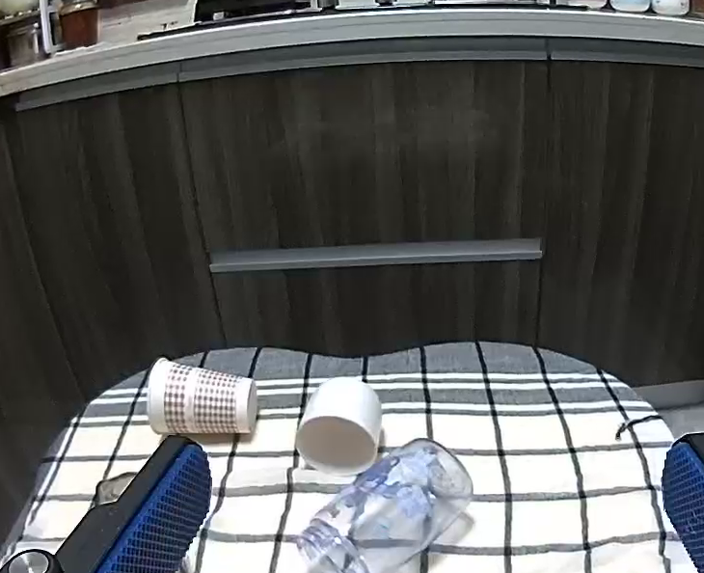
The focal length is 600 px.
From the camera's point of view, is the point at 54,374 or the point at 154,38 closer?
the point at 154,38

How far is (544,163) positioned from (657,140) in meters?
0.201

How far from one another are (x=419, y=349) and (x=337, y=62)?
1.585 ft

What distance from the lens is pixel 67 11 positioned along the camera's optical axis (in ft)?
4.042

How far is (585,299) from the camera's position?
3.365 ft

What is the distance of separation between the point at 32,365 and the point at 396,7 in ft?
3.098

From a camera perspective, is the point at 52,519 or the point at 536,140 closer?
the point at 52,519

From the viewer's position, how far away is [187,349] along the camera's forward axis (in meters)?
1.145

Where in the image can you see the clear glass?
[385, 516]

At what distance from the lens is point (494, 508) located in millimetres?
437

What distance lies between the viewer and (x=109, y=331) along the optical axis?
114.6 cm

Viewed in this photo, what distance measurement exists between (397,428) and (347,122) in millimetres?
548

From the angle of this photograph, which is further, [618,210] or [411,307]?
[411,307]

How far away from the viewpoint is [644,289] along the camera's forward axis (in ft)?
3.293

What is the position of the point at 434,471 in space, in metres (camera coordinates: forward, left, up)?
(0.396, -0.055, -0.128)

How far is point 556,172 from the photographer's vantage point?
3.030 feet

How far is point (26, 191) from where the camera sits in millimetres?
1020

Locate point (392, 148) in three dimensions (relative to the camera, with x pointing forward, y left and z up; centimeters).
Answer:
(93.2, -6.3, 22.0)
